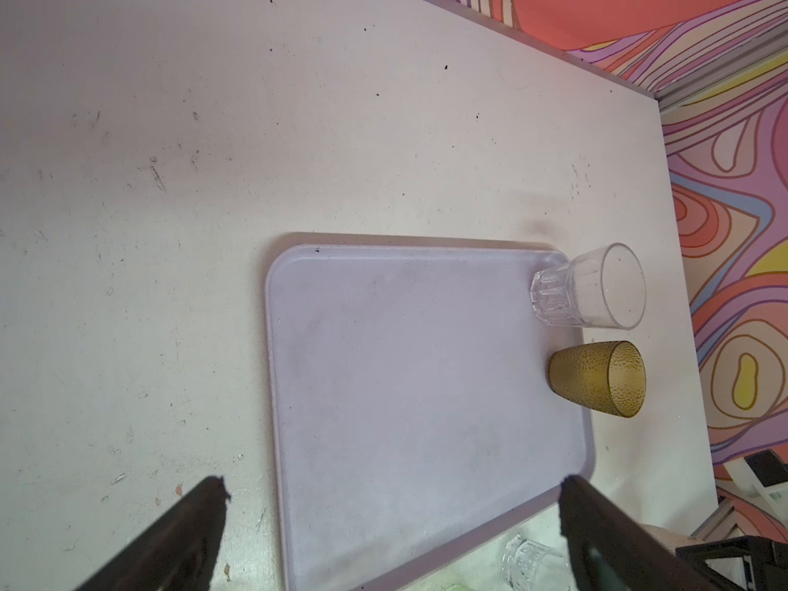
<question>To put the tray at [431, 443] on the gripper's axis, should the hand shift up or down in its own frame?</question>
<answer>down</answer>
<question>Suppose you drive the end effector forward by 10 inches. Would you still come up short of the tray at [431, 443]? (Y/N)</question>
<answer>N</answer>
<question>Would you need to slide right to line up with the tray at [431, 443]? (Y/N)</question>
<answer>Y</answer>
